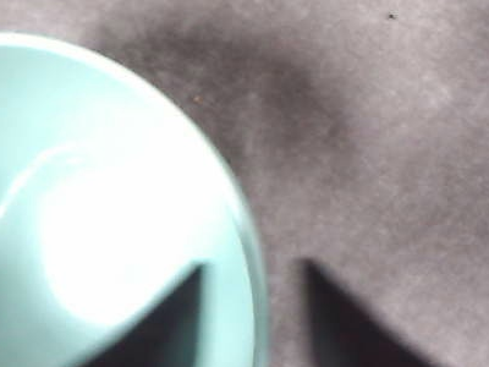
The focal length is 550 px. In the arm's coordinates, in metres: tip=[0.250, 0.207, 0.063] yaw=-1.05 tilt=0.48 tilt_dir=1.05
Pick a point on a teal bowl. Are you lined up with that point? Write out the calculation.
Teal bowl: at (37, 195)
Going straight down, the gripper lands at: (258, 275)
Gap right in the image: about -0.075 m
Gap up in the image: about 0.016 m
Image right, in the arm's axes = (cos(yaw), sin(yaw)) = (cos(-1.05), sin(-1.05)) = (0.498, -0.867)
Image up, in the arm's axes = (-sin(yaw), cos(yaw)) = (0.867, 0.498)
Move = gap right * image right + gap up * image up = -0.075 * (0.498, -0.867) + 0.016 * (0.867, 0.498) = (-0.023, 0.073) m
Target = tip + move = (0.250, 0.207) + (-0.023, 0.073) = (0.227, 0.280) m
Distance to move = sqrt((-0.023)^2 + 0.073^2) = 0.077 m
Lined up (within 0.02 m)? 0.077 >= 0.02, so no
